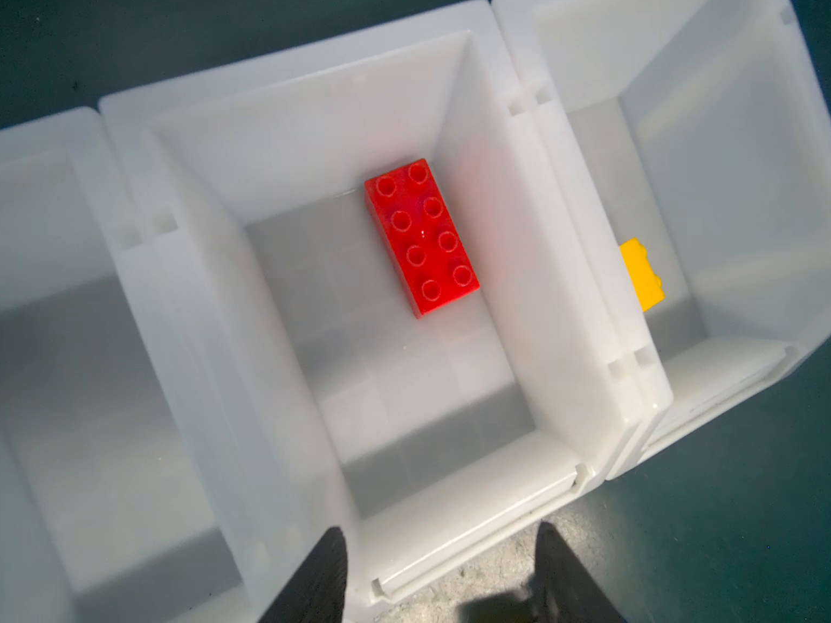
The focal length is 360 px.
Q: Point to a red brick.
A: (421, 236)
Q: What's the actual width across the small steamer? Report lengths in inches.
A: Not in the image.
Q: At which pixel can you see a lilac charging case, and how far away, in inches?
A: Not in frame.
